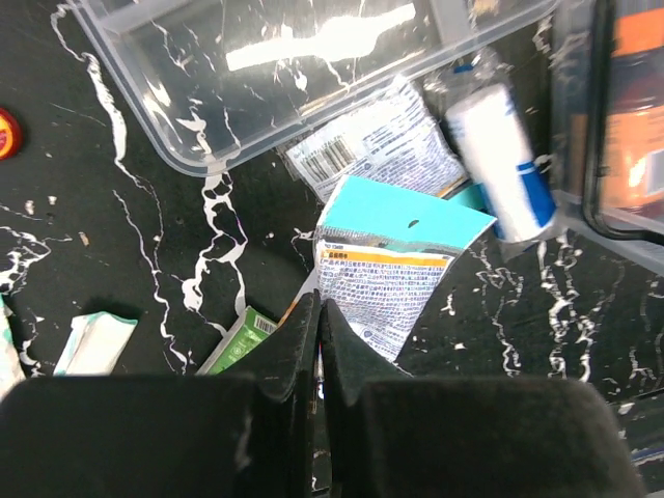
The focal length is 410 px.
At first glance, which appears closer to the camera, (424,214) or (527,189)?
(424,214)

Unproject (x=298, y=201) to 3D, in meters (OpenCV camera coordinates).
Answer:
(-0.014, -0.027, 0.223)

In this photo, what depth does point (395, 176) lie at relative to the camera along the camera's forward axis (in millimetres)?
213

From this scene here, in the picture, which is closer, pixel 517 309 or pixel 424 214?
pixel 424 214

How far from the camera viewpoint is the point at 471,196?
233mm

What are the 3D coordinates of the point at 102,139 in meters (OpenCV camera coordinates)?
(-0.108, -0.055, 0.196)

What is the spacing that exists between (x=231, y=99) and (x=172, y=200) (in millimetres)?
60

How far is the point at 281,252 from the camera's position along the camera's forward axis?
0.23 m

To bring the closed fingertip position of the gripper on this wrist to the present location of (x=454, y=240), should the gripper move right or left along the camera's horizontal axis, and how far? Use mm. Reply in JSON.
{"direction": "right", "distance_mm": 52}

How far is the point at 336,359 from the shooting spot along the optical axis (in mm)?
86

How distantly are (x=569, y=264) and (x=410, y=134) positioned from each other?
15.0 cm

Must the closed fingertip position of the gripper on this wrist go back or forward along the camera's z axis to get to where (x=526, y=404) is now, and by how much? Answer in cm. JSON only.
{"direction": "back", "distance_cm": 11.7}

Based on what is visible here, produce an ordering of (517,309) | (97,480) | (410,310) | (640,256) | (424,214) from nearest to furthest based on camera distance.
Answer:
(97,480)
(424,214)
(410,310)
(640,256)
(517,309)

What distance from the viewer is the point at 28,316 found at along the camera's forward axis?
0.733ft

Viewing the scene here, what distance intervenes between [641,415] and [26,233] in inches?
18.05

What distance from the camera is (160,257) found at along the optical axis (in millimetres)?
222

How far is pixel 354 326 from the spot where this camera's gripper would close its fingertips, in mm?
18

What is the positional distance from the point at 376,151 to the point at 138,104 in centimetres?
11.7

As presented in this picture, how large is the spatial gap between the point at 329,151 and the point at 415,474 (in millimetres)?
185

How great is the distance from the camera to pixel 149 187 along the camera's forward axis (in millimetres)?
208

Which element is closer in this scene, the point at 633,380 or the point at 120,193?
the point at 120,193

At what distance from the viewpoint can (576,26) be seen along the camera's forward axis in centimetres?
21.1

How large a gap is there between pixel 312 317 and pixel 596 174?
13.6 centimetres

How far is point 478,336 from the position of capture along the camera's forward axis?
0.906 ft

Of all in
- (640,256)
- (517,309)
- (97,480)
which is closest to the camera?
(97,480)

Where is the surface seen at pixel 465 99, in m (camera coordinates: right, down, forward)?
(0.069, -0.075, 0.199)

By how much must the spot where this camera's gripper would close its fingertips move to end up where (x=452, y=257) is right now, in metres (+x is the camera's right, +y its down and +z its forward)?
(0.053, -0.016, 0.014)
